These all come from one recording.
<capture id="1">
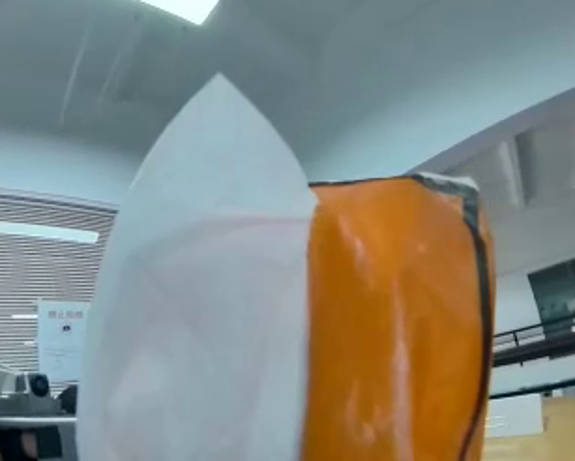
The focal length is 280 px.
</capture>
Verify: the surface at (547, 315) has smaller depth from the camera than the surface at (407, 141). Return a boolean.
False

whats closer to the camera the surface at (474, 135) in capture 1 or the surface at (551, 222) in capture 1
The surface at (474, 135) in capture 1

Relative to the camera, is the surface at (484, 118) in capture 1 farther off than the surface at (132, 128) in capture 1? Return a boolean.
False

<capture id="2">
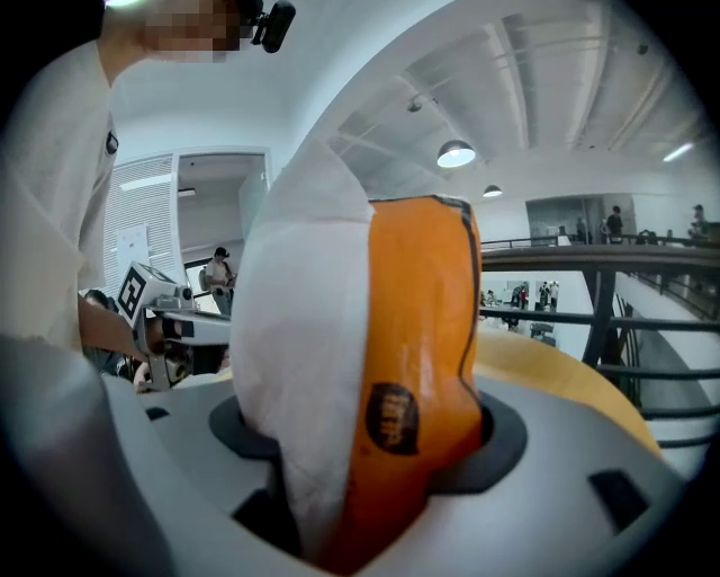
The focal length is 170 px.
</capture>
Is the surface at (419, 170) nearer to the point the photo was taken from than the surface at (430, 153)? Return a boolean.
False

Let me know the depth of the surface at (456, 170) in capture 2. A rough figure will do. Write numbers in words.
Four hundred twenty-one centimetres

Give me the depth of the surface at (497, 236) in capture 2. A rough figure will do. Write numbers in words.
Four hundred thirteen centimetres

